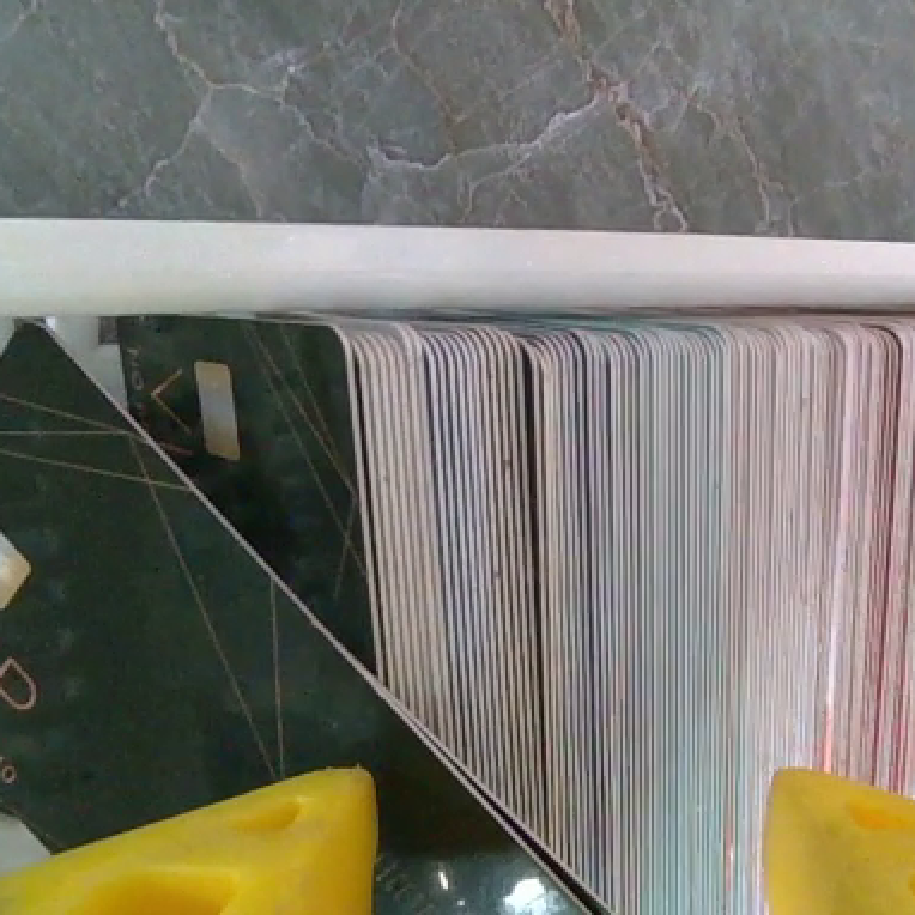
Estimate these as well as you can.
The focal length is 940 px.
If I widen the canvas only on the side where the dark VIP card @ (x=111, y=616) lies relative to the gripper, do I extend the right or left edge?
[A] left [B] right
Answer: [A] left
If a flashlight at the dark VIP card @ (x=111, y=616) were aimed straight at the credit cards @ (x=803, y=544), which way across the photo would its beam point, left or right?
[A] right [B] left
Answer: [A] right
